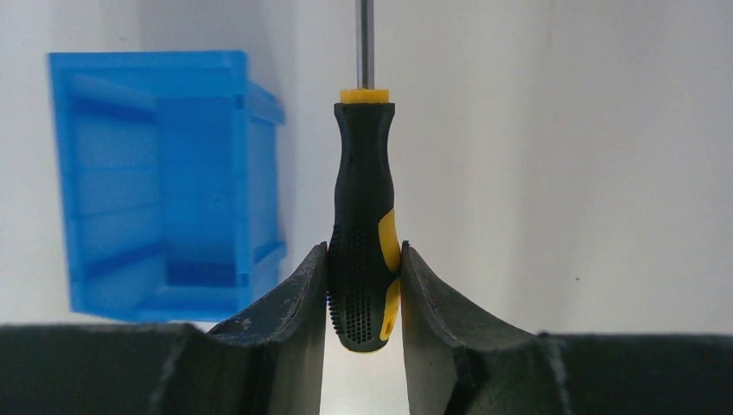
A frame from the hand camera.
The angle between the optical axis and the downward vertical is 8°.
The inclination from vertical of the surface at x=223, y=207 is 89°.
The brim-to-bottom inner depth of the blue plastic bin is 112mm.
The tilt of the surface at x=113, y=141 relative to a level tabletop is 88°.
